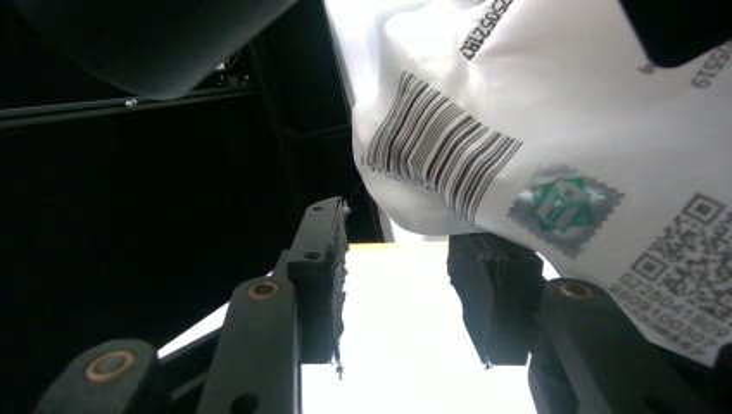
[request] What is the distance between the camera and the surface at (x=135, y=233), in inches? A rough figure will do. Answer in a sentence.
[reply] The depth is 40 inches.
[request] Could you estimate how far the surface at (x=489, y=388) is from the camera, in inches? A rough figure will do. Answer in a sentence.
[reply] I'd say 10 inches.
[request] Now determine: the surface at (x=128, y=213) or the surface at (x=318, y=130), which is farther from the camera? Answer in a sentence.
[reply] The surface at (x=318, y=130) is further away.
